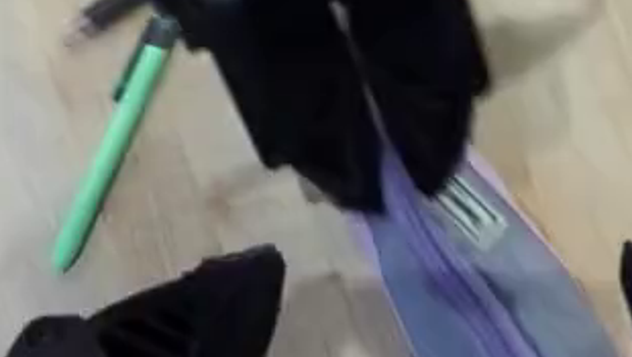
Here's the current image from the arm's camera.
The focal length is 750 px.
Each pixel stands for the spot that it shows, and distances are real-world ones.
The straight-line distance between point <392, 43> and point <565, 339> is 13.4 centimeters.
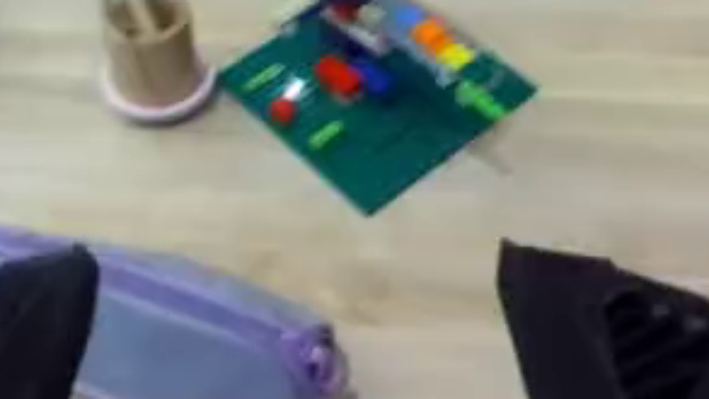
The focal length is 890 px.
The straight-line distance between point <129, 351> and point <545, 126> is 31.5 centimeters.
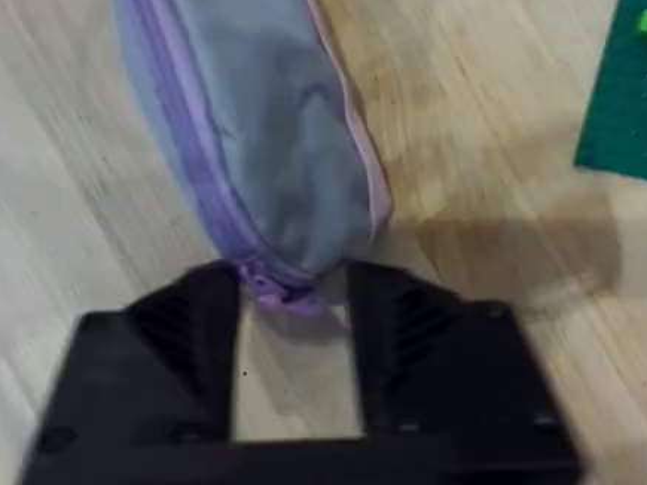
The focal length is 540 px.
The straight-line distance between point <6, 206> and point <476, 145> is 24.4 centimeters.
